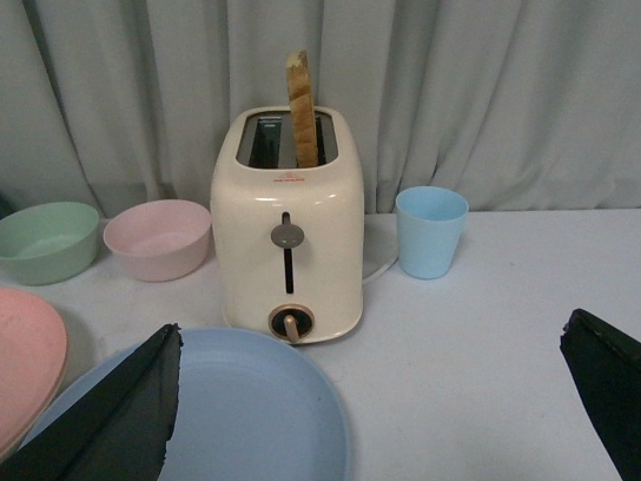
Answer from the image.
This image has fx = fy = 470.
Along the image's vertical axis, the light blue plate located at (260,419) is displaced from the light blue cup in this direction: down.
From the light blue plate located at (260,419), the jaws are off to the right as seen in the photo.
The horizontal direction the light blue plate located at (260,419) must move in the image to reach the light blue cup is right.
